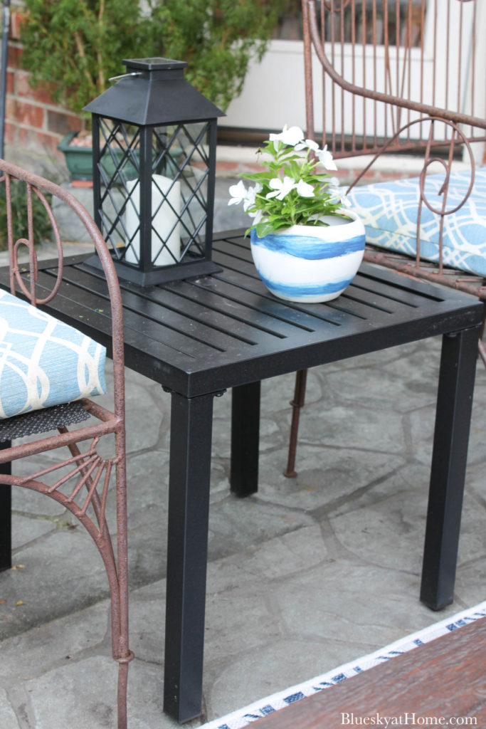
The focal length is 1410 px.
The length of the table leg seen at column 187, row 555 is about forty-one centimetres.
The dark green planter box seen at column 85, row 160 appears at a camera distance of three hundred seventy-five centimetres.
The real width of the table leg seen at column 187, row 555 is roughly five centimetres.
